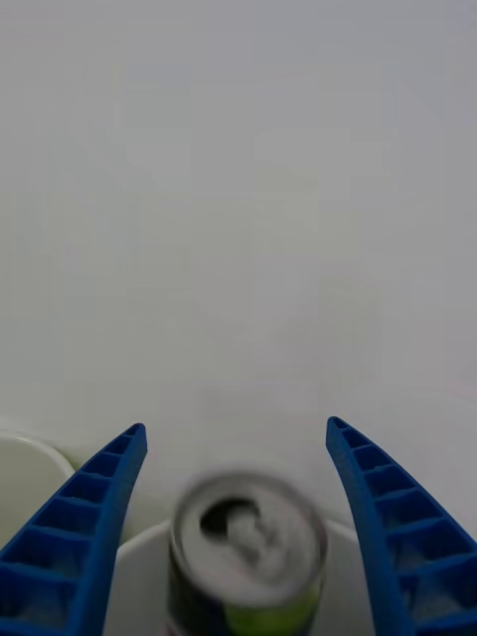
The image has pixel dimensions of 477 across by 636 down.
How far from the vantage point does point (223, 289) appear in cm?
21.8

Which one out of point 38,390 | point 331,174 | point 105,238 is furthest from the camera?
point 38,390

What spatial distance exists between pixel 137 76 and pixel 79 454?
0.248m

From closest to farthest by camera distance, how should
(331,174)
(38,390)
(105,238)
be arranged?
1. (331,174)
2. (105,238)
3. (38,390)

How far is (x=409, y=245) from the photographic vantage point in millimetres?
195

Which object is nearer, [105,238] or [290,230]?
[290,230]

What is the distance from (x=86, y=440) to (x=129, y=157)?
0.191 m

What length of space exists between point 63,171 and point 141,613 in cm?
25.8

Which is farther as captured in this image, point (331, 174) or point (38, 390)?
point (38, 390)

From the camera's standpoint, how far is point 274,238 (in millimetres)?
209

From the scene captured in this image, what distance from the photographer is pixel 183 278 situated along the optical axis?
0.222 m

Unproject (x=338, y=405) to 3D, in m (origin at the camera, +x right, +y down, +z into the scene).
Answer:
(0.058, 0.048, 0.219)

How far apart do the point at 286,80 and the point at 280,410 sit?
0.175 meters

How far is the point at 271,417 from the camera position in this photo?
0.228 meters

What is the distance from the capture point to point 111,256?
0.230 m

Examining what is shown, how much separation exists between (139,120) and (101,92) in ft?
0.088

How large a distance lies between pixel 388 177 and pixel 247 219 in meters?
0.073

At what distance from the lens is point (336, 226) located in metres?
0.202

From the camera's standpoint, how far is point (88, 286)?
0.237 meters

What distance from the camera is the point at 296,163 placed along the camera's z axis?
0.201m

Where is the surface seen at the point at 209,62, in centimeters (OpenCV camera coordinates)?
(-1.3, -13.3, 19.9)

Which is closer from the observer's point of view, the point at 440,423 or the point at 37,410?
the point at 440,423

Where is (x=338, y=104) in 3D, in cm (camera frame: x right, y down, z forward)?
(5.1, -10.7, 19.1)
